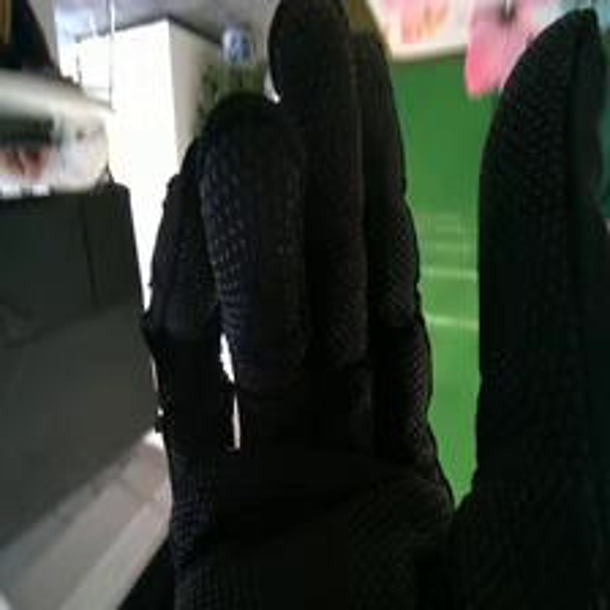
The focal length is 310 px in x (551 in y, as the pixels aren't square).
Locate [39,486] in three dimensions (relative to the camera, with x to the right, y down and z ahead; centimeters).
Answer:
(-48.4, 18.6, 55.0)

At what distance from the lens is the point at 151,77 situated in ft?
8.958

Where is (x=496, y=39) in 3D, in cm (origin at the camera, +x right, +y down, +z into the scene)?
(17.6, -13.8, 28.4)

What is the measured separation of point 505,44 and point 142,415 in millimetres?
784

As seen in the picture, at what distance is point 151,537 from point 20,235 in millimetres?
2300

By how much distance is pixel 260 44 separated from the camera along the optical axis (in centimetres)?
304.7

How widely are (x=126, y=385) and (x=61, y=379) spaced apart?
128 mm

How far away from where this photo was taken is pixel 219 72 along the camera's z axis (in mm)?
3155

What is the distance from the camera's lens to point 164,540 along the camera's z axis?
2.487 meters

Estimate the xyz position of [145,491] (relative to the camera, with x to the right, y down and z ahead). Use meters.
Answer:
(-1.548, 1.012, 2.916)

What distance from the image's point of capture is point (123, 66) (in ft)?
9.005

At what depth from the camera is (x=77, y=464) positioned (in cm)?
60.6

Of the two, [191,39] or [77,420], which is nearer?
[77,420]

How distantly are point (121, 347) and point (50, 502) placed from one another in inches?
7.97

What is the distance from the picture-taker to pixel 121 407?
68.4cm

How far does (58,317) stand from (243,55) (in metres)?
2.858

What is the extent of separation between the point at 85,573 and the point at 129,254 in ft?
6.947

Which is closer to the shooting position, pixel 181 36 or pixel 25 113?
pixel 25 113

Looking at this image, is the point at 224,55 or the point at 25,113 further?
the point at 224,55

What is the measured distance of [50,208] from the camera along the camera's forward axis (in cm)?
57.7

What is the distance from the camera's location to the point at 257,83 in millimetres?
3095
